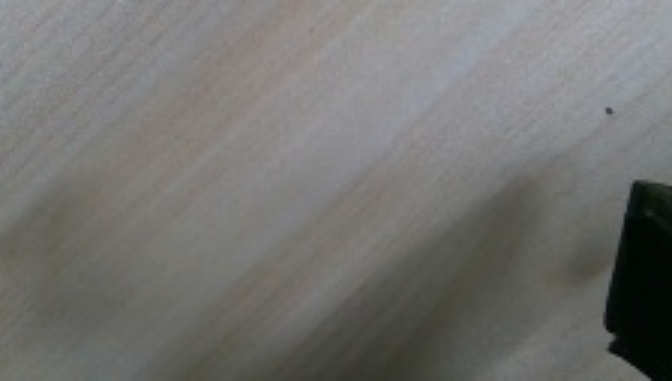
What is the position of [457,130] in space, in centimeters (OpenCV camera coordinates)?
(2.0, -1.0, 11.3)

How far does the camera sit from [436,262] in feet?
0.378

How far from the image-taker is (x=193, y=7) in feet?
0.340

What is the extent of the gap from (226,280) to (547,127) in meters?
0.059

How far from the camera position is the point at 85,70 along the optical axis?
10.2cm

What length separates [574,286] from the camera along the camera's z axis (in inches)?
4.68

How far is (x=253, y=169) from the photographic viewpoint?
0.356ft

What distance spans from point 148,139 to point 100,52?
0.054ft

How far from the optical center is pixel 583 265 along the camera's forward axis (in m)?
0.119

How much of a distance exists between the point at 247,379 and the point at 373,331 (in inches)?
0.92

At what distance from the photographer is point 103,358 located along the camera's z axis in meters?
0.109

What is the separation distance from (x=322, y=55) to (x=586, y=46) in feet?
0.142

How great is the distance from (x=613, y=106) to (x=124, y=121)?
0.081m

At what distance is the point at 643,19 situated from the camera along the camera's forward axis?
114 mm

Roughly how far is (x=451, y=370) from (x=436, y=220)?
27 millimetres

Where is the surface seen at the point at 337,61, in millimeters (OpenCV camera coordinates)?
(0, -21, 108)

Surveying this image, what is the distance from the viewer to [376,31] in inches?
4.27

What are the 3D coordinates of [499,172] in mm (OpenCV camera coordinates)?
(27, -3, 115)
